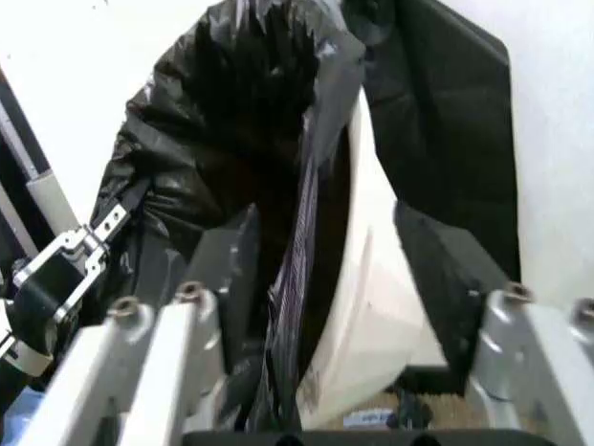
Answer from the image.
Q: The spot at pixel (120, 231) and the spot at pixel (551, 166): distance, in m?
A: around 0.512 m
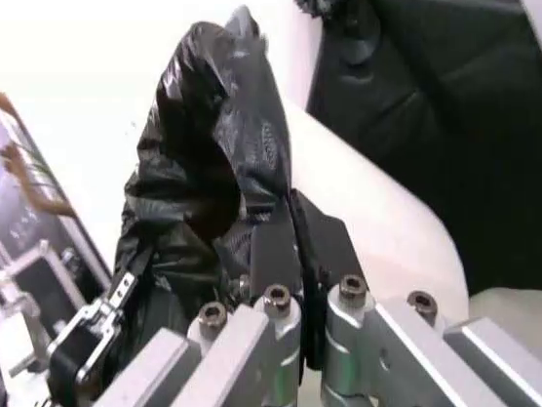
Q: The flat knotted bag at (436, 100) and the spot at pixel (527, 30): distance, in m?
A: around 0.094 m
